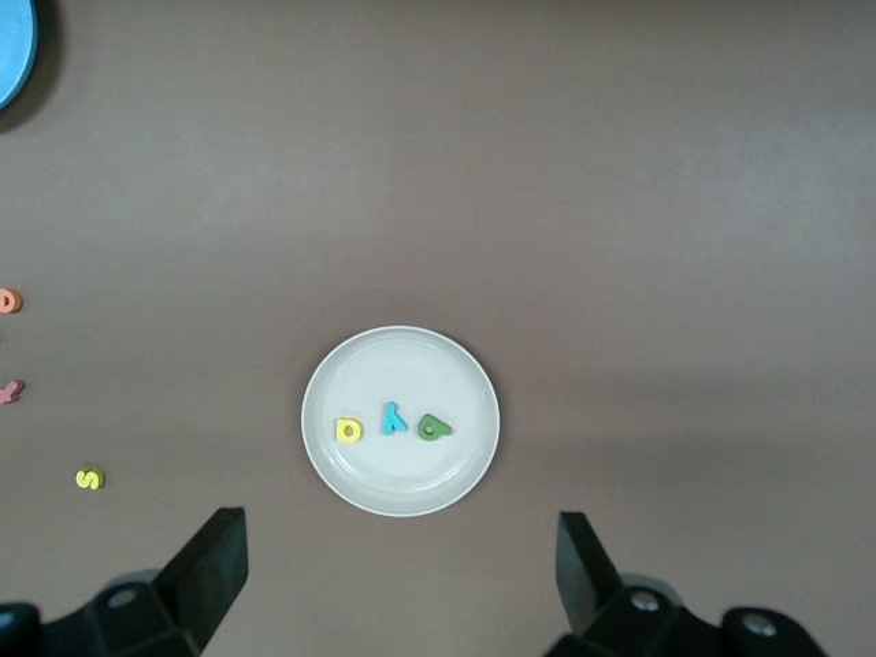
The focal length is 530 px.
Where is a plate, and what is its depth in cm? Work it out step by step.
Pixel: (400, 409)
Opposite edges: (301, 421), (498, 421)
Apparent size = 498 - 301 = 197 px
Real size ≈ 20.0 cm
Depth = focal length × real size / apparent size = 530 × 20.0 / 197 = 53.8 cm
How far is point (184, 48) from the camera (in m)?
0.509
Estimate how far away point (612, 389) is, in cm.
54.3
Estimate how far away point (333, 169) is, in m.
0.521
